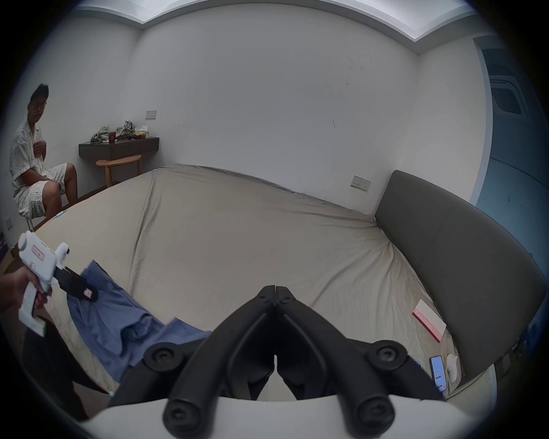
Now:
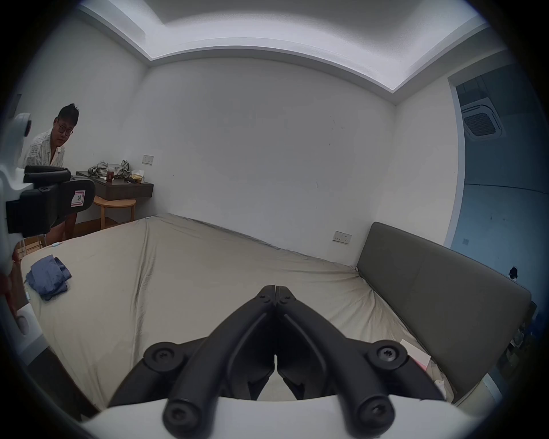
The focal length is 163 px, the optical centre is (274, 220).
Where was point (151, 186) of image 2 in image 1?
[156, 139]
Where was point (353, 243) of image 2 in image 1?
[372, 191]
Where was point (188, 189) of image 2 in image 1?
[195, 136]
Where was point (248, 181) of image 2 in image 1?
[259, 122]
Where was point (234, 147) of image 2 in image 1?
[241, 87]
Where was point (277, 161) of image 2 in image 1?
[290, 100]
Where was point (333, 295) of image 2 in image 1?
[350, 241]
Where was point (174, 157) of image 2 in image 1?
[178, 107]
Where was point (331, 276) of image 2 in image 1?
[348, 222]
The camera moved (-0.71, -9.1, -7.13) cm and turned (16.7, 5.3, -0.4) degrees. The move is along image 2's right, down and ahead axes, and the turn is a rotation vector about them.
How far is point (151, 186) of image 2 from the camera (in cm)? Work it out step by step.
In image 1: (156, 139)
Lens distortion: too large to triangulate
Depth: about 139.7 cm
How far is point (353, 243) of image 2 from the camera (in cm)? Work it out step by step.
In image 1: (372, 191)
Lens distortion: too large to triangulate
Depth: about 146.8 cm
